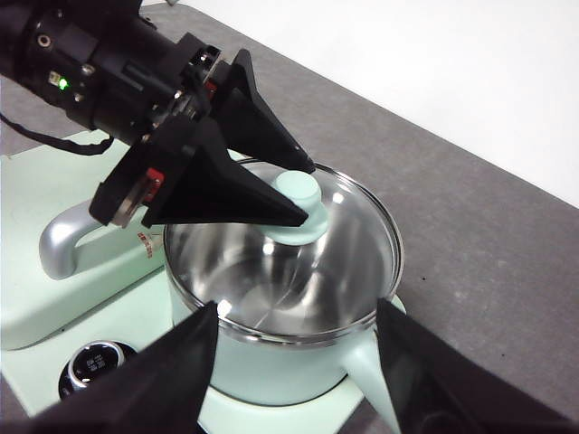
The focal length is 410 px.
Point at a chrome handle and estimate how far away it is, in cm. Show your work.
Position in the image: (73, 223)
Edges: (46, 272), (87, 201)
Apparent span = √((87 − 46)² + (272 − 201)²) = 82 px
Real span ≈ 5.5 cm
Depth = focal length × real span ÷ apparent span = 410 × 5.5 ÷ 82 = 27.5 cm
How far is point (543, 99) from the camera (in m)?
0.564
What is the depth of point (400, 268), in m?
0.258
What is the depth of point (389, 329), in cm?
10.5
